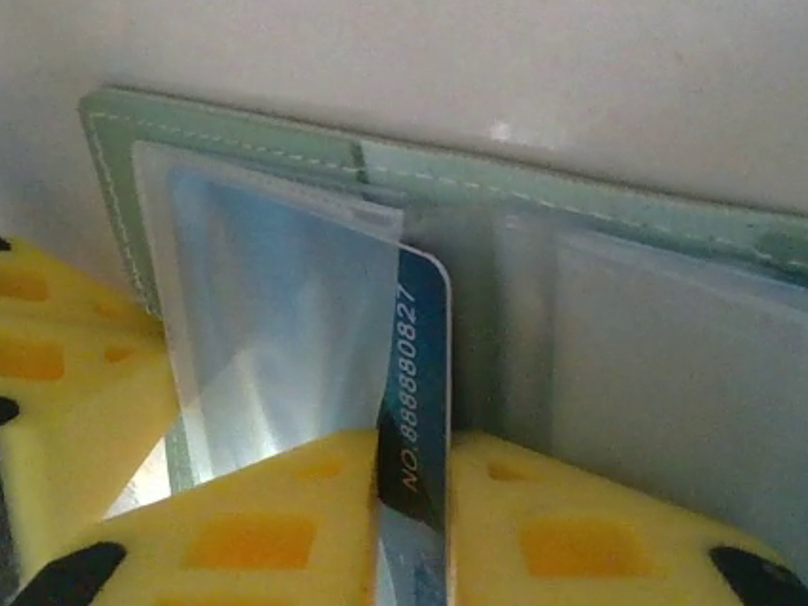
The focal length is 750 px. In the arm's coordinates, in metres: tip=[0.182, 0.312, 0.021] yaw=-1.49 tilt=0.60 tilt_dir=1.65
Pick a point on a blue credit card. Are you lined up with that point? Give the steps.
Blue credit card: pixel (415, 413)
Spot straight below the gripper: (415, 466)
Error right in the picture ≈ 0.001 m
Error up in the picture ≈ 0.010 m
Picture right, in the arm's axes = (cos(yaw), sin(yaw)) = (cos(-1.49), sin(-1.49)) = (0.081, -0.997)
Picture up, in the arm's axes = (-sin(yaw), cos(yaw)) = (0.997, 0.081)
Move = error right × picture right + error up × picture up = 0.001 × (0.081, -0.997) + 0.010 × (0.997, 0.081) = (0.010, 0.000) m
Goal = tip + move = (0.182, 0.312) + (0.010, 0.000) = (0.192, 0.312) m
Distance to move = √(0.010² + 0.000²) = 0.010 m
Lined up (within 0.02 m)? 0.010 < 0.02, so yes
